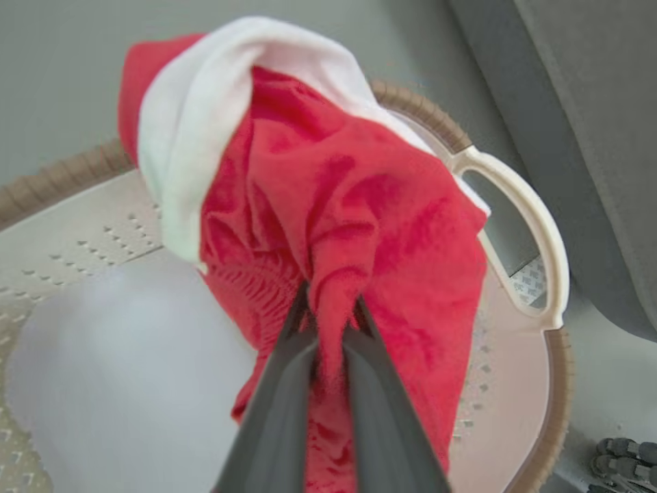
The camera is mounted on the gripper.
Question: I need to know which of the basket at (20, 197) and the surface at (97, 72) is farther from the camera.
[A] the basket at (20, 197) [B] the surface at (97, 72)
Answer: B

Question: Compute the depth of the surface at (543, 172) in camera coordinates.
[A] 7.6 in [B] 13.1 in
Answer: B

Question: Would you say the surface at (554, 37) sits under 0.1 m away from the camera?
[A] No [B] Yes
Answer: A

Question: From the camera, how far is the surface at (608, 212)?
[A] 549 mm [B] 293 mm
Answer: B

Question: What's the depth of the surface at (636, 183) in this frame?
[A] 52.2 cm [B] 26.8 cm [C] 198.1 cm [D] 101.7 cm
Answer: B

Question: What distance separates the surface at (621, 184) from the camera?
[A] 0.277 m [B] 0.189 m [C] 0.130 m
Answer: A

